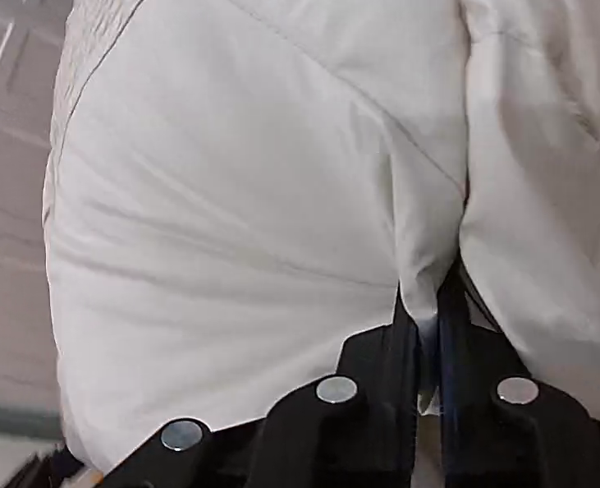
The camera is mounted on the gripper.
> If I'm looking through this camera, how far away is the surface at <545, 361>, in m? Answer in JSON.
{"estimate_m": 0.083}
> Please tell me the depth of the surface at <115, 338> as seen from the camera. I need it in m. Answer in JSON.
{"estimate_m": 0.161}
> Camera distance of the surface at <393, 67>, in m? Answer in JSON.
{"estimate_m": 0.107}
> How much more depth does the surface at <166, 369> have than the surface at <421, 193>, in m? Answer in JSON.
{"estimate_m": 0.048}
